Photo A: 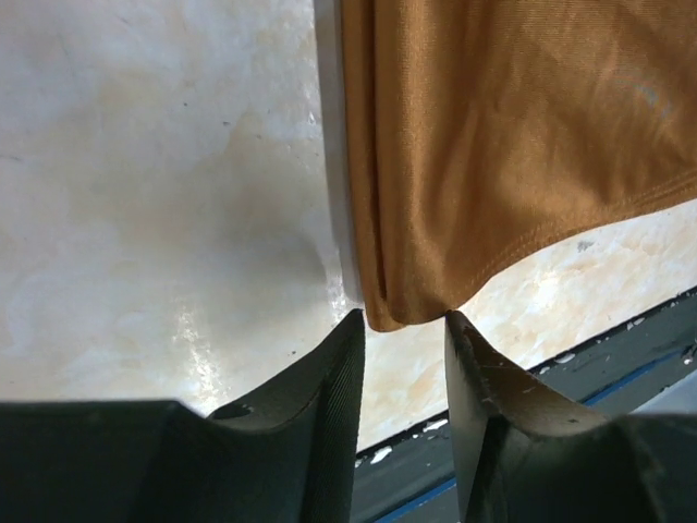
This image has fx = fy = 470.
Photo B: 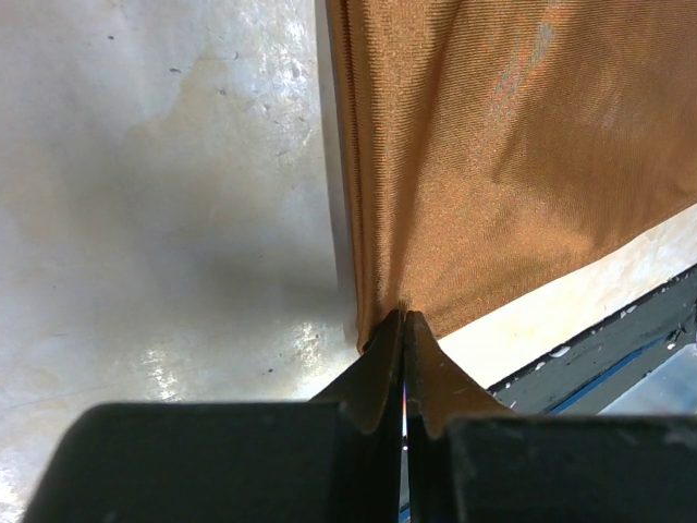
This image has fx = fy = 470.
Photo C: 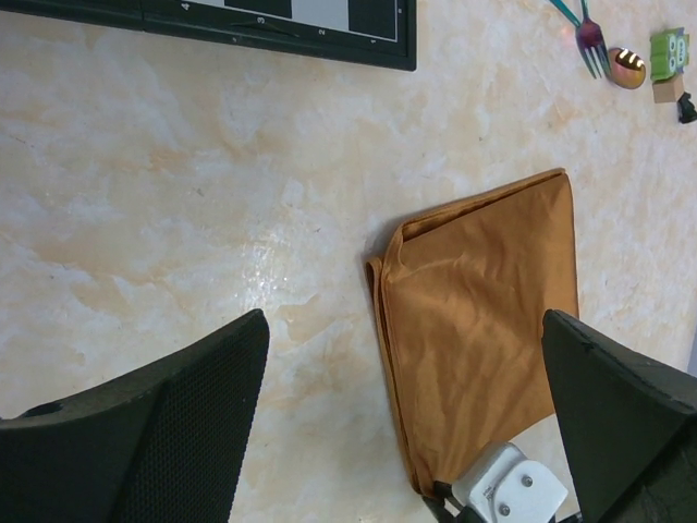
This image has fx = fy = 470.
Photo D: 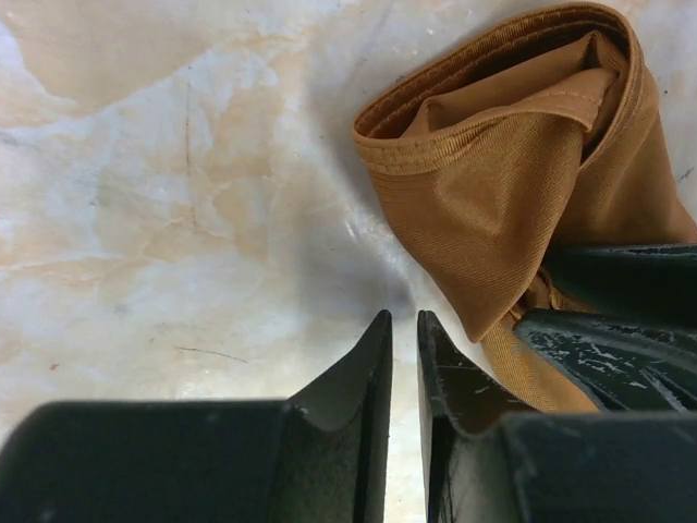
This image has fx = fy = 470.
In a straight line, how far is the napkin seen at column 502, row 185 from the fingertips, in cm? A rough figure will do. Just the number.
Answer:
6
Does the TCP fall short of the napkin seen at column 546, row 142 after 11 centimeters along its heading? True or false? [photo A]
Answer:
False.
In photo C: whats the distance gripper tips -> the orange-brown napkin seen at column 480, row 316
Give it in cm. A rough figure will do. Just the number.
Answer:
27
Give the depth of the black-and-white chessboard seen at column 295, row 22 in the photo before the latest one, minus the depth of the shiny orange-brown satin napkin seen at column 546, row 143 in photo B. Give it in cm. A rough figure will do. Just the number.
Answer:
9
